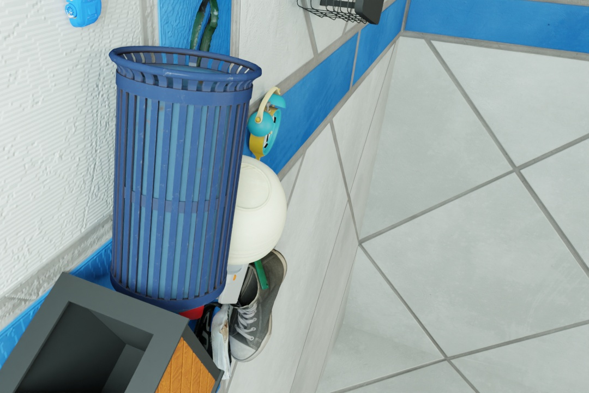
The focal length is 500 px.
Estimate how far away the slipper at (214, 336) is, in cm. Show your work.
Edge pixels: (221, 304), (223, 379)
Real size across the view ≈ 11.9 cm
Apparent size = √((223 - 221)² + (379 - 304)²) = 75 px
Depth = focal length × real size / apparent size = 500 × 11.9 / 75 = 79.3 cm
